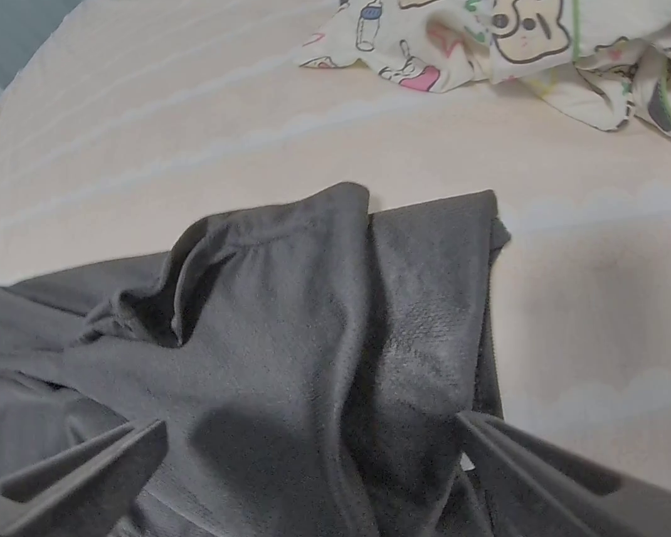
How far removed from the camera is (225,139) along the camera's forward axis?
0.632ft

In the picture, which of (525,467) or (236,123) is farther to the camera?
(236,123)

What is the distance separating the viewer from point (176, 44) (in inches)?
10.97

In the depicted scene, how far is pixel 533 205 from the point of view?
128 mm

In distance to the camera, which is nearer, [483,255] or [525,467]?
[525,467]

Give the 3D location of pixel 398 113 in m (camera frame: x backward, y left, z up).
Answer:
(-0.162, -0.035, 0.082)

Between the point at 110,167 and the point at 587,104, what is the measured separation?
0.33 metres

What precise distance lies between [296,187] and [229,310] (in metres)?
0.07

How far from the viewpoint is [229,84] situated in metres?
0.21

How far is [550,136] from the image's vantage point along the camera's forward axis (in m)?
0.14

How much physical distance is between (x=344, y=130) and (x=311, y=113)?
1.07 inches

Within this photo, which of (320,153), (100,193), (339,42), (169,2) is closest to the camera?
(320,153)

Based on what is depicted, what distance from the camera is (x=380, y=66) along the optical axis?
17.0cm

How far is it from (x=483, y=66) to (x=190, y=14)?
363 mm

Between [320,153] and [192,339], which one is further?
[320,153]

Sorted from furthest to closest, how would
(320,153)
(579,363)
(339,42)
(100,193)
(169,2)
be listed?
1. (169,2)
2. (100,193)
3. (339,42)
4. (320,153)
5. (579,363)

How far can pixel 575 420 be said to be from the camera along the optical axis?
0.10 m

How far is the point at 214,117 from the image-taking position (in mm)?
205

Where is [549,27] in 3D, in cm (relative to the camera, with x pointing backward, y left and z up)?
(-10.6, -9.5, 10.2)

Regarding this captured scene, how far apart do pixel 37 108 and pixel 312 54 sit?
21.82 inches

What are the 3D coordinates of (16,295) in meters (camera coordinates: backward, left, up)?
(-0.187, 0.253, -0.024)

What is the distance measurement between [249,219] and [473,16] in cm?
14.3

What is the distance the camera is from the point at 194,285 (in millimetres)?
139
